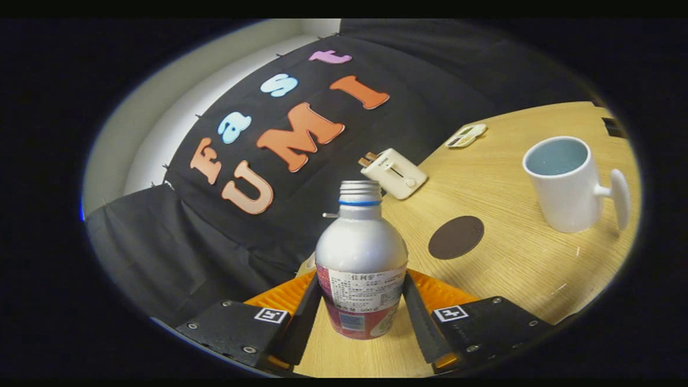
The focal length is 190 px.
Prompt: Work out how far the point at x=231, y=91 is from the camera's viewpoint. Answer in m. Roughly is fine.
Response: 0.86 m.

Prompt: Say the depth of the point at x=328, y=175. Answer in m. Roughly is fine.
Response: 0.98 m.

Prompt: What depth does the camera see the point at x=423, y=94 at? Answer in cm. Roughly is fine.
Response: 86 cm.

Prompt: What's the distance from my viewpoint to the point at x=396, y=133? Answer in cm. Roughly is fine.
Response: 93 cm.

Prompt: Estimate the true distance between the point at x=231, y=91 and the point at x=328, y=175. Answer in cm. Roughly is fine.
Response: 87 cm.

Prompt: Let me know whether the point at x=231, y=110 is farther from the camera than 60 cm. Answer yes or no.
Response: Yes.

